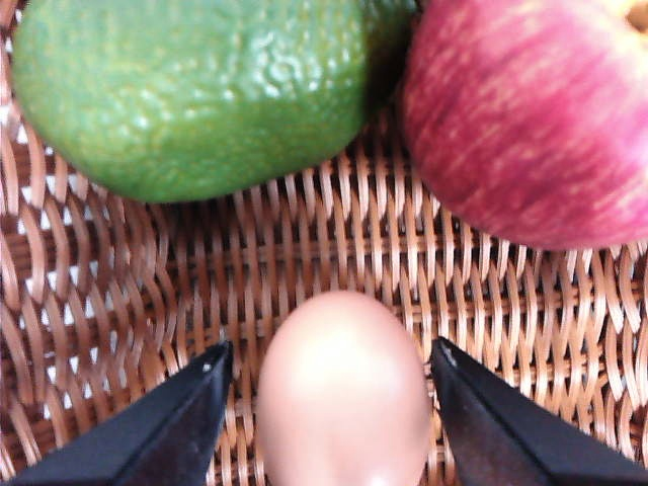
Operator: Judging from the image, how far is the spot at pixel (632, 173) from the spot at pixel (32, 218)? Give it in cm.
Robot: ~11.6 cm
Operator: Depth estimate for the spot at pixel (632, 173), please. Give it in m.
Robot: ~0.069 m
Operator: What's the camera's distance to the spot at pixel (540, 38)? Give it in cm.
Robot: ~6.7 cm
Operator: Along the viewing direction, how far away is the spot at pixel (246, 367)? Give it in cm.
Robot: ~14.0 cm
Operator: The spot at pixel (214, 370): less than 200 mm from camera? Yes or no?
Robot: Yes
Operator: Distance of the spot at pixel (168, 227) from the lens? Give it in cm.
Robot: ~13.4 cm
